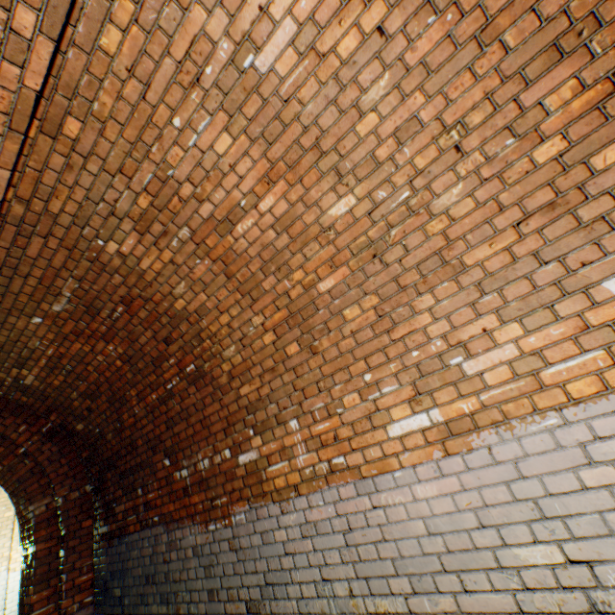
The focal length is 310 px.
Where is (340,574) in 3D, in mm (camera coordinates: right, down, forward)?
(231, 1855, 2139)

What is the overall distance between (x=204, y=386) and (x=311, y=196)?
2184 mm

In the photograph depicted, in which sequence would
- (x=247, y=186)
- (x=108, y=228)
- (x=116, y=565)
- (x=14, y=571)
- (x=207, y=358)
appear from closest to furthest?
(x=247, y=186), (x=108, y=228), (x=207, y=358), (x=116, y=565), (x=14, y=571)

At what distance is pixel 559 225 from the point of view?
1586 millimetres

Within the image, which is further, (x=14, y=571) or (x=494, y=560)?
(x=14, y=571)

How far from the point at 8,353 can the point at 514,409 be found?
5.26 metres

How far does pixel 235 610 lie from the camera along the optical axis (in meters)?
2.69

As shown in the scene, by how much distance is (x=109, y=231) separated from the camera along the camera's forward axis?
258cm

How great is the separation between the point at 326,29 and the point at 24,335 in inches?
168

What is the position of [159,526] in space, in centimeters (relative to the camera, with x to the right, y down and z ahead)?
(-174, 255, 359)

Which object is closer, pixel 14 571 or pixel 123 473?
pixel 123 473

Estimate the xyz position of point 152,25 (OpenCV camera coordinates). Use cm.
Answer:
(-84, -153, 167)

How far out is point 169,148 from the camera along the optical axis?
2119 millimetres

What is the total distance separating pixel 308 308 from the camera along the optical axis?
7.93 feet

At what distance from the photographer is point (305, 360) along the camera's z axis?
2.49 metres

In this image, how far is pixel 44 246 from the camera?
2.67m

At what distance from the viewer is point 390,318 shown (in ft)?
6.86

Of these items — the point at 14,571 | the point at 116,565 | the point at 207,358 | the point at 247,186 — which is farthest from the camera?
the point at 14,571

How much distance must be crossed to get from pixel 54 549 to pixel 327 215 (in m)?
5.88

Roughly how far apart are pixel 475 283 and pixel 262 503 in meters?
2.44

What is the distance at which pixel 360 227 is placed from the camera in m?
2.09

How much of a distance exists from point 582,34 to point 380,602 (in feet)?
10.8
